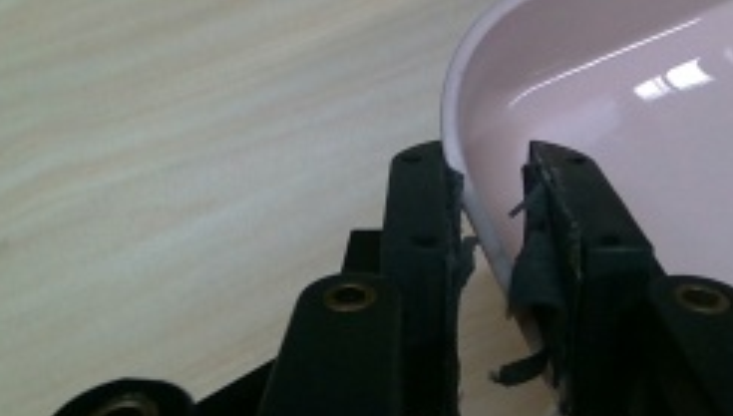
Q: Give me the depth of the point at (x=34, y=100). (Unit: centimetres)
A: It's about 23.2 cm away.
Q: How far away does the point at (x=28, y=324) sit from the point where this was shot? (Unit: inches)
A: 8.7 in or so.
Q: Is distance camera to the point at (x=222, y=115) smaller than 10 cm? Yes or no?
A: No
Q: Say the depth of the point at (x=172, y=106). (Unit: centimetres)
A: It's roughly 22.6 cm from the lens.
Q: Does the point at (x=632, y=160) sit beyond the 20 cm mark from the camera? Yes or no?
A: No
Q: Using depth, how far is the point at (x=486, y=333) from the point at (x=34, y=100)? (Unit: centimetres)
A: That's roughly 17.1 cm.
